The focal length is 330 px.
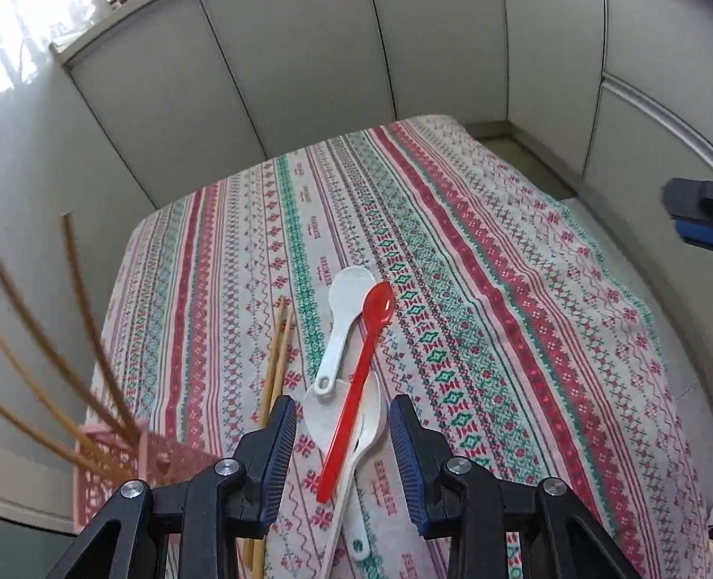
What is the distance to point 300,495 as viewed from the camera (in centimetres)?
20.2

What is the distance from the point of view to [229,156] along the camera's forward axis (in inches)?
34.07

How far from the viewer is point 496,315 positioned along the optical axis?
0.260m

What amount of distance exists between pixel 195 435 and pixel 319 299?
174 mm

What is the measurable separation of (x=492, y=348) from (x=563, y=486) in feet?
0.627

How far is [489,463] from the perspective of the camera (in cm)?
19.3

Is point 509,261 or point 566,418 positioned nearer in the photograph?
point 566,418

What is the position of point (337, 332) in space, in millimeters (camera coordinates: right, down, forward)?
(-16, 36, 272)

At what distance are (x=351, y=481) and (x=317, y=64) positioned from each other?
0.910m

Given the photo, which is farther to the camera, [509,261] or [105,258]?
[105,258]

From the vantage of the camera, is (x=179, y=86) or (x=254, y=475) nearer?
(x=254, y=475)

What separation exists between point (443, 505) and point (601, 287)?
0.295m

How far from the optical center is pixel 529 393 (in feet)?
0.712

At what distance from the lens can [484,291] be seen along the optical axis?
0.930 feet

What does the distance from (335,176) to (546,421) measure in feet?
1.268

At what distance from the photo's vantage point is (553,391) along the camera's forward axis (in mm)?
213

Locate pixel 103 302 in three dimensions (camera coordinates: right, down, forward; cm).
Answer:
(-57.0, 1.4, 57.4)

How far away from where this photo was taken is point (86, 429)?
0.145 m

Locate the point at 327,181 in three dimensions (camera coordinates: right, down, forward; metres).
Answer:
(-0.039, -0.149, 0.430)

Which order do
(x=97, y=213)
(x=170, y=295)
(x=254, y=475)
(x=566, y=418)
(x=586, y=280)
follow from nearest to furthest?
1. (x=254, y=475)
2. (x=566, y=418)
3. (x=586, y=280)
4. (x=170, y=295)
5. (x=97, y=213)

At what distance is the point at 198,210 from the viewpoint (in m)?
0.463

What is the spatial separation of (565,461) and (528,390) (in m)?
0.065

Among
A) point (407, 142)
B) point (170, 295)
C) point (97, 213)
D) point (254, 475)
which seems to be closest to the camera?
point (254, 475)
